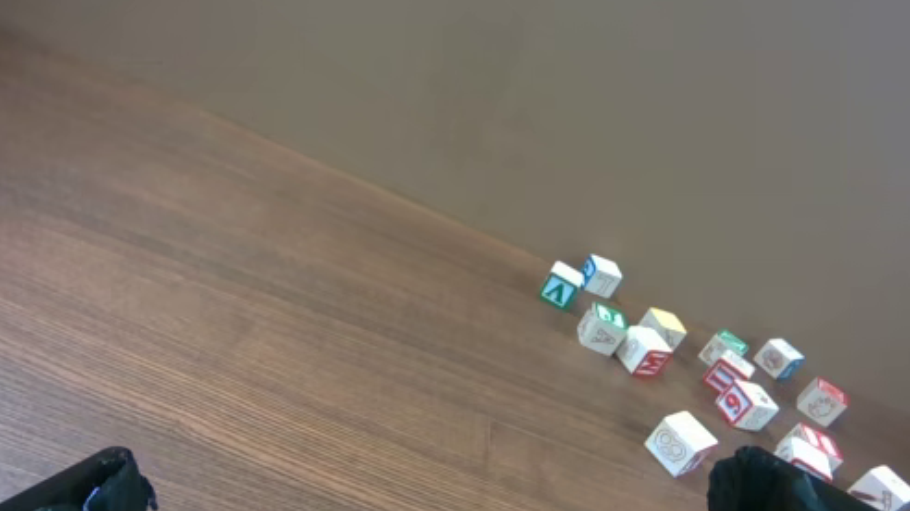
The pale cube at pixel (681, 441) lies roughly 38.0 cm from the fingertips.
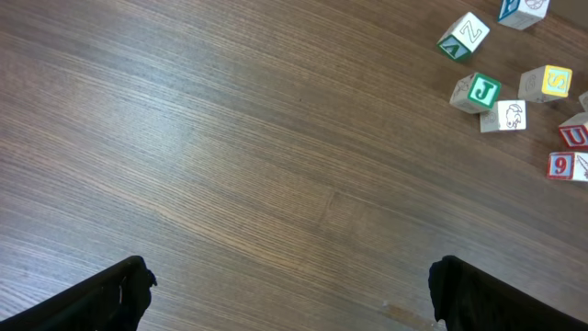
The pale cube at pixel (460, 40) lies roughly 31.5 cm from the fingertips.
